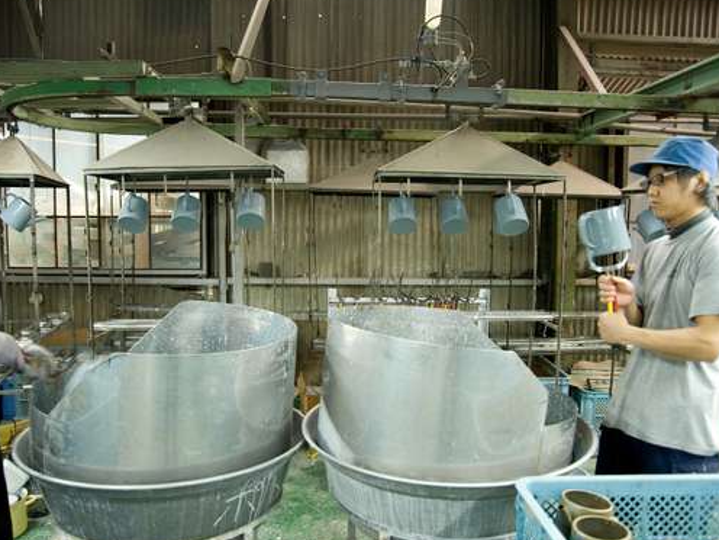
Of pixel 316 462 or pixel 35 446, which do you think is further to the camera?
pixel 316 462

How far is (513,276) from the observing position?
4.82 m

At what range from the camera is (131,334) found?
374cm

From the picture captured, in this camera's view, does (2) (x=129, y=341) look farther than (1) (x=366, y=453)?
Yes

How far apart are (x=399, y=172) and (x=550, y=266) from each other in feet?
9.73

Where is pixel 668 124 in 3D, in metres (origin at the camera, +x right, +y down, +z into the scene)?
(2.94, -1.38, 4.77)

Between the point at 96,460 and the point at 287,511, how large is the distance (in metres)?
1.73

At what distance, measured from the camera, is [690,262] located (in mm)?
1351

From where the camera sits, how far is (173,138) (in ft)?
7.56

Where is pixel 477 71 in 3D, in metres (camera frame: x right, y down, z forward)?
(1.16, -1.94, 4.93)

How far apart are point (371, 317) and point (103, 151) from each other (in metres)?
4.11

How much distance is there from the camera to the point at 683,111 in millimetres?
2652

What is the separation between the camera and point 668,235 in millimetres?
1479

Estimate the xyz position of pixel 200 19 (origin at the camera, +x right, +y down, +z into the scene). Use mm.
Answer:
(-1480, -2331, 4675)

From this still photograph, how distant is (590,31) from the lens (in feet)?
16.0

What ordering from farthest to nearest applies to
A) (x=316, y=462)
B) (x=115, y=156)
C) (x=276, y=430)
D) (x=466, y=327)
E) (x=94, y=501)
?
(x=316, y=462) > (x=115, y=156) > (x=466, y=327) > (x=276, y=430) > (x=94, y=501)

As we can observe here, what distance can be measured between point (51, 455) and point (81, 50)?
15.3 ft

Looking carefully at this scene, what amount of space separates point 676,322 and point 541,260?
11.9 feet

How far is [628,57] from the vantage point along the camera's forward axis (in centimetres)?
488

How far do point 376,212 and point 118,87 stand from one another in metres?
2.79

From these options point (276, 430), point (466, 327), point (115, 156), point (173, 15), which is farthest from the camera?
point (173, 15)

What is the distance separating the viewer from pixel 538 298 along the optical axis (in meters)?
4.93

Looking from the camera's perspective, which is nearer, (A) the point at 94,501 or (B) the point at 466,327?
(A) the point at 94,501
